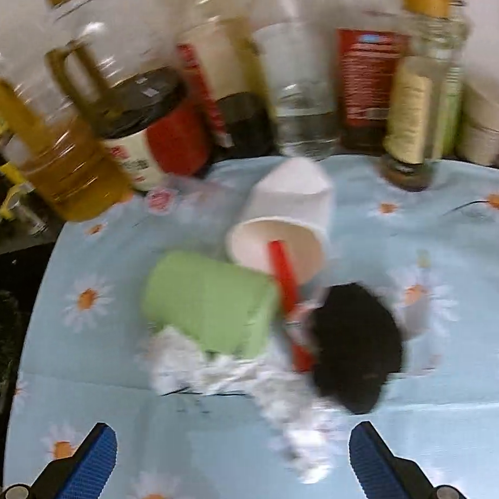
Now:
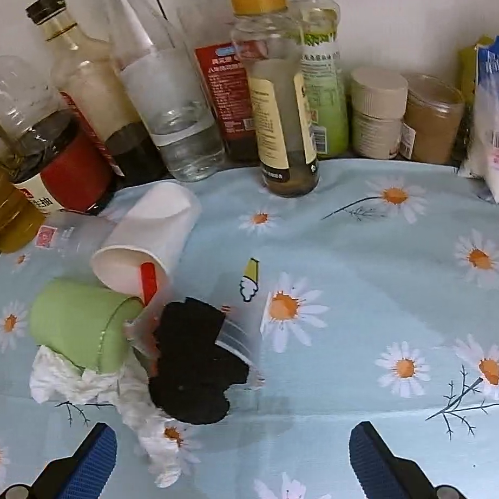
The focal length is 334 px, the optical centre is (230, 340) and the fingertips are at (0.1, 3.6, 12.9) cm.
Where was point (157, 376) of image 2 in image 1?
[320, 364]
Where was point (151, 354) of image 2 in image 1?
[308, 340]
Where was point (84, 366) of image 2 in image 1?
[218, 350]
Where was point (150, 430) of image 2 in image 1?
[305, 422]
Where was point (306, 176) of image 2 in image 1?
[425, 172]
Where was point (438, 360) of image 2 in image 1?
out of view
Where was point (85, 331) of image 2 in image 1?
[229, 311]
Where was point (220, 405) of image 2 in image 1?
[375, 394]
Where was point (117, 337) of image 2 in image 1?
[265, 319]
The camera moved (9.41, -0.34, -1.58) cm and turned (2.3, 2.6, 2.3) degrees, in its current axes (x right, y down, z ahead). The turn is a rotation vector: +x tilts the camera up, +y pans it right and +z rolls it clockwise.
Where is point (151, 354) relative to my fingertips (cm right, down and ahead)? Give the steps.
Same point in image 1: (308, 340)
Lens distortion: small
Corrected for the turn = (308, 340) rotated by (-2.3, -2.6, -2.3) degrees = (292, 351)
Disparity in x = 292 - 151 = 141 px
Pixels from centre = 292 - 230 = 62 px
Depth = (focal length * move right - pixels from centre * move ahead) / disparity = (334 * 9.41 - 62 * (-1.58)) / 141 = (3142.94 - (-97.96)) / 141 = 3240.9 / 141 = 23.0 cm
Right of the camera = (x - centre x) * depth / focal length = (151 - 230) * 23.0 / 334 = -5.4 cm
Down from the camera = (y - centre y) * depth / focal length = (354 - 340) * 23.0 / 334 = 1.0 cm
Offset = (right, down, depth) - fingertips = (-5.4, 1.0, 23.0) - (0.1, 3.6, 12.9) = (-5.5, -2.6, 10.1) cm
Between the fingers? no
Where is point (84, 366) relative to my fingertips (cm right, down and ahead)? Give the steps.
Same point in image 1: (218, 350)
Lens distortion: too large to triangulate
Estimated depth: about 23.7 cm
Right of the camera: about -11.2 cm
Down from the camera: about 2.0 cm
Offset = (right, down, depth) - fingertips = (-11.2, 2.0, 23.7) - (0.1, 3.6, 12.9) = (-11.3, -1.6, 10.8) cm
Between the fingers? no
